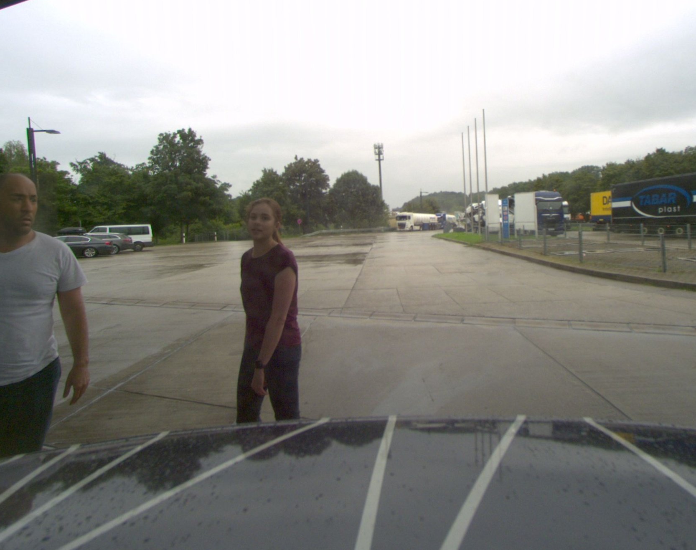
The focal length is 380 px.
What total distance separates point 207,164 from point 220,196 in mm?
4046

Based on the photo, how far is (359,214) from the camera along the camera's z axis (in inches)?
2531

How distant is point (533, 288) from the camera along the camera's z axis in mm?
8656

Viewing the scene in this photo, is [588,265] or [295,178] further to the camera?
[295,178]

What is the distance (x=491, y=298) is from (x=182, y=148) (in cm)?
4610

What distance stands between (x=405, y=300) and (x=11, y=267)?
22.8ft

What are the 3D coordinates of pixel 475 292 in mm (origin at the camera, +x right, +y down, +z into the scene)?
(2988, 402, 8601)

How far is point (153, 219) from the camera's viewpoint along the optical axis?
154ft

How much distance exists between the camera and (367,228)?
211 ft

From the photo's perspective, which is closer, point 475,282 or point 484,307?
point 484,307

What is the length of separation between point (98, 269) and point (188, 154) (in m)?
29.9

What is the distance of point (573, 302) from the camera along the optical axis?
280 inches

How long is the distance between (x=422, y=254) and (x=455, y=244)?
6597 millimetres

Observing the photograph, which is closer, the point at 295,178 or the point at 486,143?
the point at 486,143

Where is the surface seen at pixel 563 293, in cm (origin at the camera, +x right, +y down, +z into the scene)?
(471, 42, 787)

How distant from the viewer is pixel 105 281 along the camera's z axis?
44.6 feet

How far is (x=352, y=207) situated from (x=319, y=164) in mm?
8694

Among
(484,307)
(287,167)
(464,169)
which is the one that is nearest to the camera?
(484,307)

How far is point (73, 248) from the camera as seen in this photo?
24.1 m

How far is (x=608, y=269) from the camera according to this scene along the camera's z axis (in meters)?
9.69

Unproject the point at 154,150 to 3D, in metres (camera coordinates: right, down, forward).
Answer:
(-21.33, -14.12, 44.10)

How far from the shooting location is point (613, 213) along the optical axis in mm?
26658

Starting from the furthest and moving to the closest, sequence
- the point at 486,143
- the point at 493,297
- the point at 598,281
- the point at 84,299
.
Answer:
the point at 486,143, the point at 84,299, the point at 598,281, the point at 493,297
